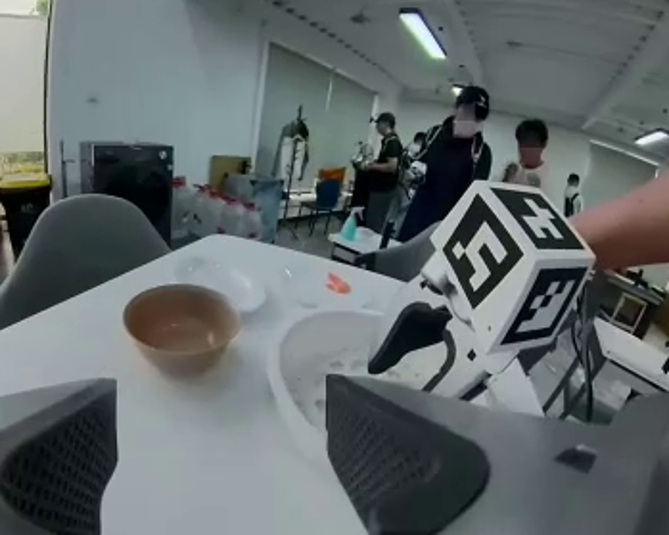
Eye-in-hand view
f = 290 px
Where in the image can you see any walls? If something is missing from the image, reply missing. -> (140,2)
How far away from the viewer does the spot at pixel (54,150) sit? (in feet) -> 5.8 ft
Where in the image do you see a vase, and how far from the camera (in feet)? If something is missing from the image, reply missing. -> missing
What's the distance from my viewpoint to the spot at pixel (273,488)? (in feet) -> 0.7 ft
